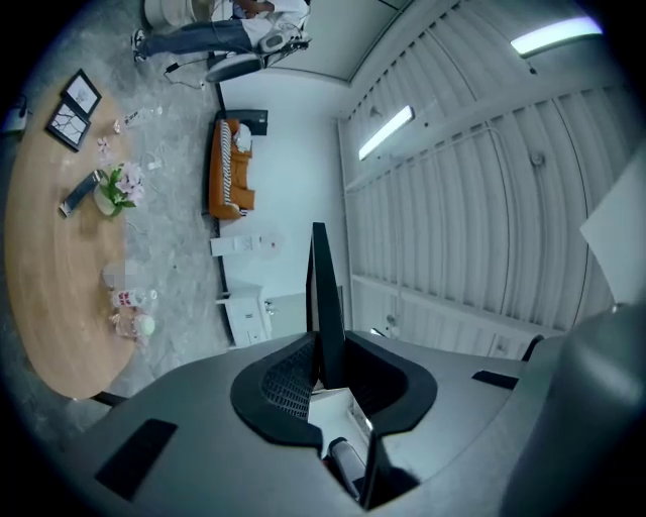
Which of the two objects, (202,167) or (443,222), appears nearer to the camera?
(443,222)

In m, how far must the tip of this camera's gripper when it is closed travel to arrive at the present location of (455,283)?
1.953

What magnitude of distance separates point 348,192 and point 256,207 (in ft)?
6.310

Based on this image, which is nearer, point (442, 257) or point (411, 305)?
point (442, 257)

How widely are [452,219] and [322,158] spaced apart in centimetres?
287.4

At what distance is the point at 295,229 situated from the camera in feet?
9.874

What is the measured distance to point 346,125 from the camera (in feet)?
9.852

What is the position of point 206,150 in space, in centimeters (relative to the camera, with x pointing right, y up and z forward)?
(-202.0, 175.3, 183.4)

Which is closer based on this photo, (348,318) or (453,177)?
(453,177)

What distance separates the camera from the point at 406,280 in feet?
7.019

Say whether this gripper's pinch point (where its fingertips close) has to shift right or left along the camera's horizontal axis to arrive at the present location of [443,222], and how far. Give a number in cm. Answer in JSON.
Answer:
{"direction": "right", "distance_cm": 132.3}

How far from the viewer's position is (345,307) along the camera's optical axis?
139.83 inches

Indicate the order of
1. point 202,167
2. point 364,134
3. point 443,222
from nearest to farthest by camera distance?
point 443,222, point 202,167, point 364,134

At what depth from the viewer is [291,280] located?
10.001ft

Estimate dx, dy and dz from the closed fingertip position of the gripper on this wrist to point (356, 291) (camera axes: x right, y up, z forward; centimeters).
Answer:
(65.2, -75.2, 328.5)

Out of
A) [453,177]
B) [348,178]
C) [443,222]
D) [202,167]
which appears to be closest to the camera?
[453,177]

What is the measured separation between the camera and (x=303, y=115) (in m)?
2.766

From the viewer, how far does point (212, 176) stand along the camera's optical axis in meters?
1.866

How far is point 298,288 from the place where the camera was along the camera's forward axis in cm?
311.0

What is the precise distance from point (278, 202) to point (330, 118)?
2545mm

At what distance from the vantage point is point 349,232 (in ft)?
10.647

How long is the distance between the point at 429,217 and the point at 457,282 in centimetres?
83.7

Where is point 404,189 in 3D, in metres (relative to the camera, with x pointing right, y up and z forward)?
(1.094, 0.959, 1.955)

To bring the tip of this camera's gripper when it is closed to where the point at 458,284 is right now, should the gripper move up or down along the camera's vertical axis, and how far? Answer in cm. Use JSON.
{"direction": "down", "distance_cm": 26.0}

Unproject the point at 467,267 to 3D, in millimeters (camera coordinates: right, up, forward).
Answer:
(1472, -116, 1272)

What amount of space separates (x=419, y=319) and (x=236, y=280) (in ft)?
10.502

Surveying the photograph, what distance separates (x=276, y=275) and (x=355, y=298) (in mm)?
1837
